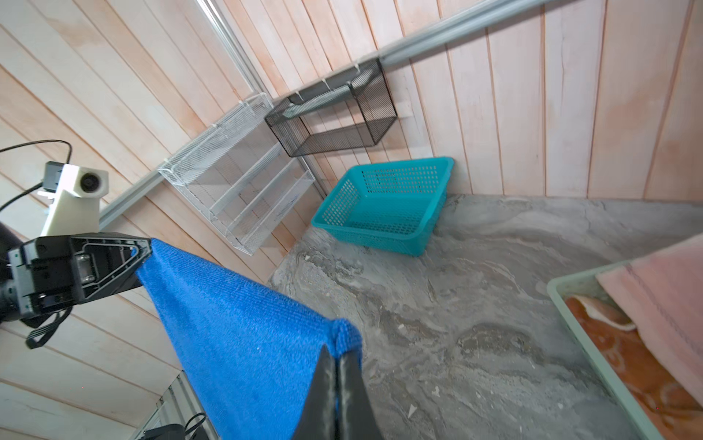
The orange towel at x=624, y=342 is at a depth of 330 mm.
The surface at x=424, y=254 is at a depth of 586 mm.
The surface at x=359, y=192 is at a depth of 846 mm.
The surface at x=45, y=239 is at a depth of 233 mm.
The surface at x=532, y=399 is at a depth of 338 mm.
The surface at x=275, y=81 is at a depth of 782 mm.
